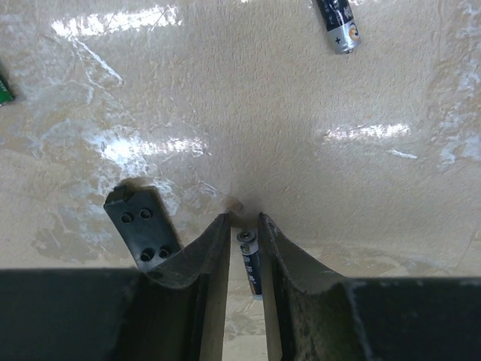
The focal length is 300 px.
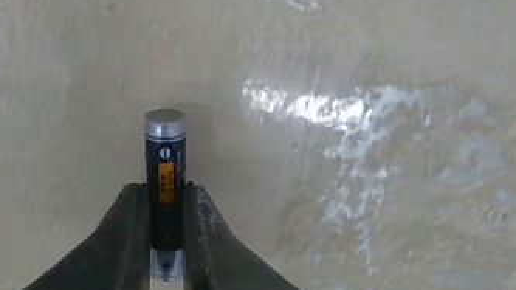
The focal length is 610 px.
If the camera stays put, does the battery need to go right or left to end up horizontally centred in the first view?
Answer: left
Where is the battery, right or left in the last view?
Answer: left
